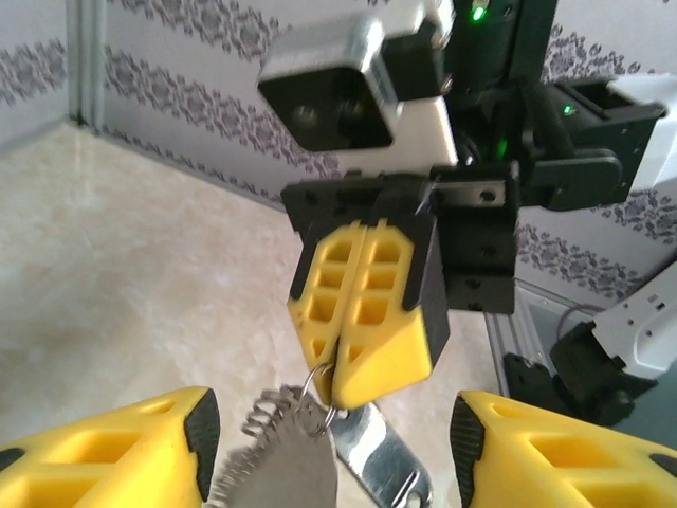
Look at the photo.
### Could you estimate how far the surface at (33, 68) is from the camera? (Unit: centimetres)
57.4 cm from the camera.

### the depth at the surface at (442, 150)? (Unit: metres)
0.172 m, roughly.

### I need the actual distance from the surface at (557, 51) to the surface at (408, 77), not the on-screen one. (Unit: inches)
Close to 21.4 in.

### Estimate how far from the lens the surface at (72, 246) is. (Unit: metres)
Roughly 0.462 m.

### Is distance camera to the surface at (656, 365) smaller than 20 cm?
no

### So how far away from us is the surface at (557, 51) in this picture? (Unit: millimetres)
552 mm from the camera.

